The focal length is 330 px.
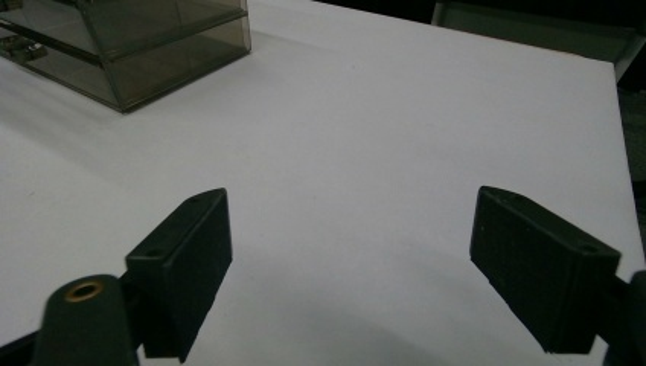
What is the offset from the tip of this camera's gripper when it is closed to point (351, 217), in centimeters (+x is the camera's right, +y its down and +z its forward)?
(0.6, 1.1, 5.5)

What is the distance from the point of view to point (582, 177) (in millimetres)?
197

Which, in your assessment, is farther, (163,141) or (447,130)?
(447,130)

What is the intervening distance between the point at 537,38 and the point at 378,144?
168.5cm

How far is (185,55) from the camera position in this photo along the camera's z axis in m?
0.25

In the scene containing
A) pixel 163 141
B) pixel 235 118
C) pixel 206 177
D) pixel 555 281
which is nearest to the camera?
pixel 555 281

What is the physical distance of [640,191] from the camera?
988mm

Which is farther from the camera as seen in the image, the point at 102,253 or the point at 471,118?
the point at 471,118

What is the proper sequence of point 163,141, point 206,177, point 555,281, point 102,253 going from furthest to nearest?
point 163,141 > point 206,177 > point 102,253 > point 555,281

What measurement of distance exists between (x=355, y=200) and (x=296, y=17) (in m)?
0.30

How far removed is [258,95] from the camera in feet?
0.83

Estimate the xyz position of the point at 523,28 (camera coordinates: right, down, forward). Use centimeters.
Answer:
(90.0, -69.3, 147.3)

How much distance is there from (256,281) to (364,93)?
175mm

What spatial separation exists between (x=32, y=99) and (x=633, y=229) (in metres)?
0.38

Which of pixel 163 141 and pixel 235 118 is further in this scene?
pixel 235 118

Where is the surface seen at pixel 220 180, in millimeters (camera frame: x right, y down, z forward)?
(-56, -1, 182)

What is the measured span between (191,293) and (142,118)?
0.19m

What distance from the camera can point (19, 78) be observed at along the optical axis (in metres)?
0.26

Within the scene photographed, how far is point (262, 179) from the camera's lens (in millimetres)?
185

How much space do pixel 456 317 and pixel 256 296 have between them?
3.15 inches

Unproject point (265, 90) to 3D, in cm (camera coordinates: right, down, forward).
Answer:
(-4.4, -7.2, 25.8)

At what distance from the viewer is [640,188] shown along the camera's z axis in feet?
3.25

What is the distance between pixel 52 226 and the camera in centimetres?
15.5

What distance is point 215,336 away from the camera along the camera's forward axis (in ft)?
0.40

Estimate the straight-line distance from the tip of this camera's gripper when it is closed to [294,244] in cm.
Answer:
5.1

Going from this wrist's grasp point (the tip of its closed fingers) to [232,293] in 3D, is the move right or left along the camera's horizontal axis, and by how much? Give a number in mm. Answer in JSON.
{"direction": "left", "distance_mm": 45}

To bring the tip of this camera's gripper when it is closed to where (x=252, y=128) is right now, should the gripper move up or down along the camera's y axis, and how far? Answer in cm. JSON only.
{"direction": "up", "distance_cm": 4.2}
